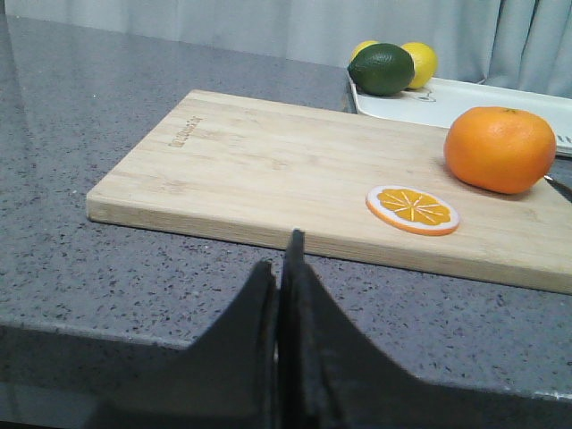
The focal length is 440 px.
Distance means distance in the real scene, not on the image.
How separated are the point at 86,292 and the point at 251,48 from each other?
0.615m

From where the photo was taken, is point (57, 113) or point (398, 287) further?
point (57, 113)

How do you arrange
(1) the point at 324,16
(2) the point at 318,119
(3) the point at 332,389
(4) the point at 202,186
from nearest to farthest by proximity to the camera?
1. (3) the point at 332,389
2. (4) the point at 202,186
3. (2) the point at 318,119
4. (1) the point at 324,16

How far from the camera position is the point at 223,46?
2.441ft

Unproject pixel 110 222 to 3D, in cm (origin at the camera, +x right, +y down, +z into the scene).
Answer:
(-10.1, 1.6, 25.3)

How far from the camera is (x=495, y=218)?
0.961 ft

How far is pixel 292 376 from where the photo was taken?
9.0cm

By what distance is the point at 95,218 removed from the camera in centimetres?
25.2

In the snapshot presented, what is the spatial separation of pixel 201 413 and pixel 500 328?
0.207 meters

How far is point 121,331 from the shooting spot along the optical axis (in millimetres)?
186

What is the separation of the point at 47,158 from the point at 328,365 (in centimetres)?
30.5

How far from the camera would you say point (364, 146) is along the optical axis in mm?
377

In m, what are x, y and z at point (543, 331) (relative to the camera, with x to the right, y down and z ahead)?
(0.130, 0.069, 0.224)

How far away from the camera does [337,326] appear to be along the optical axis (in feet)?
0.282

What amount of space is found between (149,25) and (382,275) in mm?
653

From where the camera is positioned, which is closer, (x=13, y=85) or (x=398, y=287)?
(x=398, y=287)

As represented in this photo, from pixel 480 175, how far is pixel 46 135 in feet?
1.085

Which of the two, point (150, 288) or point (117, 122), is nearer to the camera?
point (150, 288)

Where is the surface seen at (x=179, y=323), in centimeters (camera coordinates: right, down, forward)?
(-4.8, 5.7, 19.4)

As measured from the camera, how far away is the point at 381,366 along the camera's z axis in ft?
0.238

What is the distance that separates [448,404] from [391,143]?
0.347 meters

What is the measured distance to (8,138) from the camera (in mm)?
333

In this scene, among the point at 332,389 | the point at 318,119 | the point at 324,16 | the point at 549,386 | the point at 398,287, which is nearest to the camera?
the point at 332,389
